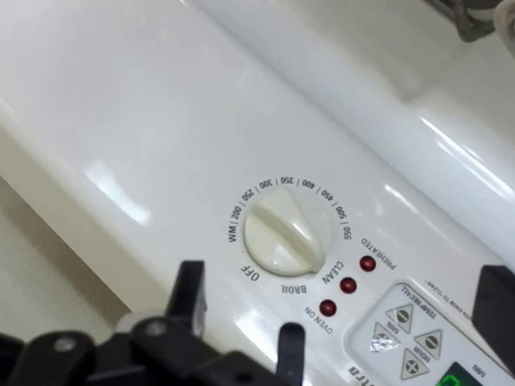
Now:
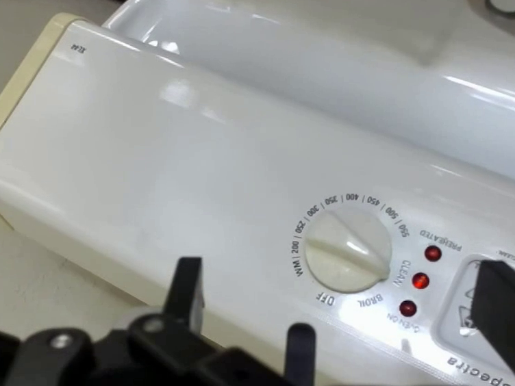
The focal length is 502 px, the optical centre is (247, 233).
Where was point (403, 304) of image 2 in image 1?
[324, 302]
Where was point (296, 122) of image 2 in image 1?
[277, 95]
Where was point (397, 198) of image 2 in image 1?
[350, 201]
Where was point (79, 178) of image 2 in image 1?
[28, 64]
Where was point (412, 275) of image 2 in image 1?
[342, 278]
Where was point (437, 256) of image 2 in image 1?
[370, 267]
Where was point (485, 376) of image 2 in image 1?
out of view
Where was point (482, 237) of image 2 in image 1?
[417, 264]
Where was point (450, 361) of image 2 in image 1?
[352, 371]
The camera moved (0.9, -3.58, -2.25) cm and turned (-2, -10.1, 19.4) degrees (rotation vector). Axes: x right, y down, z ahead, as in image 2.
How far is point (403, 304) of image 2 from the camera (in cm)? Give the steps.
In image 1: (324, 302)
Lens distortion: small
Corrected for the turn = (324, 302) rotated by (2, 10.1, -19.4) degrees = (433, 241)
Disparity in y = 241 − 304 = -63 px
Pixels from centre = 241 − 233 = 8 px
Depth = (focal length × move down − pixels from centre × move ahead) ÷ disparity = (502 × (-3.58) − 8 × (-2.25)) ÷ (-63) = (-1797.16 − (-18)) ÷ (-63) = -1779.16 ÷ (-63) = 28.2 cm
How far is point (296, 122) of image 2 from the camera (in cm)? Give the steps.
In image 1: (277, 95)
Lens distortion: small
Corrected for the turn = (277, 95) rotated by (2, 10.1, -19.4) degrees = (314, 56)
Disparity in y = 56 − 122 = -66 px
Pixels from centre = 56 − 233 = -177 px
Depth = (focal length × move down − pixels from centre × move ahead) ÷ disparity = (502 × (-3.58) − (-177) × (-2.25)) ÷ (-66) = (-1797.16 − 398.25) ÷ (-66) = -2195.41 ÷ (-66) = 33.3 cm
